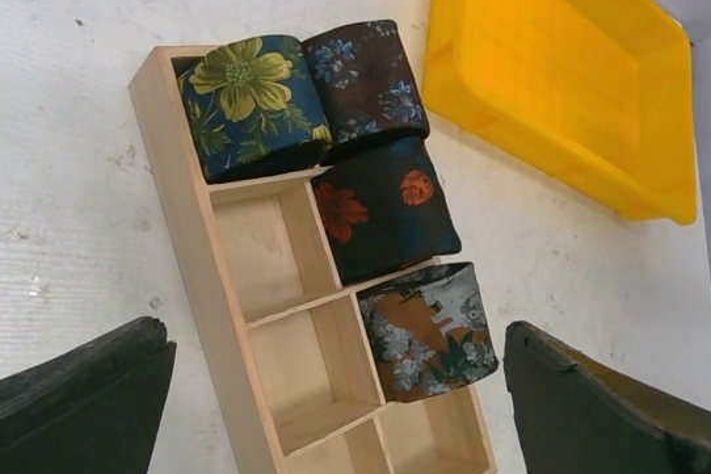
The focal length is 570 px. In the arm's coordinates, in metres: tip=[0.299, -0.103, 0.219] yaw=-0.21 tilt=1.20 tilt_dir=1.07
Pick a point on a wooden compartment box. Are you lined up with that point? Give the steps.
Wooden compartment box: at (358, 465)
Going straight down, the gripper lands at: (122, 360)
Offset right in the image ≈ 0.157 m
Offset up in the image ≈ -0.064 m
Image right, in the arm's axes = (cos(yaw), sin(yaw)) = (cos(-0.21), sin(-0.21)) = (0.978, -0.208)
Image up, in the arm's axes = (-sin(yaw), cos(yaw)) = (0.208, 0.978)
Move = offset right × image right + offset up × image up = 0.157 × (0.978, -0.208) + (-0.064) × (0.208, 0.978) = (0.140, -0.095) m
New position = tip + move = (0.299, -0.103) + (0.140, -0.095) = (0.439, -0.198) m
Distance to move = √(0.140² + (-0.095)²) = 0.169 m
Lined up (within 0.02 m)? 0.169 ≥ 0.02, so no
